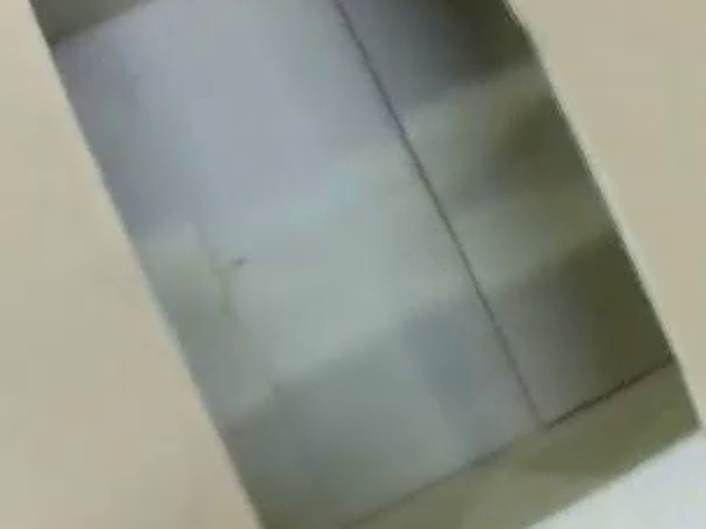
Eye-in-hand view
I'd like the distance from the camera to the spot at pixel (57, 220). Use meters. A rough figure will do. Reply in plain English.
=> The spot at pixel (57, 220) appears at a camera distance of 0.21 m.
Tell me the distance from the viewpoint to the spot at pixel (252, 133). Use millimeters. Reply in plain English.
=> From where the picture was taken, the spot at pixel (252, 133) is about 365 mm away.
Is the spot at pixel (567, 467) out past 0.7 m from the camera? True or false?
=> false
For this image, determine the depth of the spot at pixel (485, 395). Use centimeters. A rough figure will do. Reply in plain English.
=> The spot at pixel (485, 395) is at a depth of 37 cm.
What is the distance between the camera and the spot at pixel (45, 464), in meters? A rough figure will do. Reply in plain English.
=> Measured from the camera, the spot at pixel (45, 464) is 0.22 m away.
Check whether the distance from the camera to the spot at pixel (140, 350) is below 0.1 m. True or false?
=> false
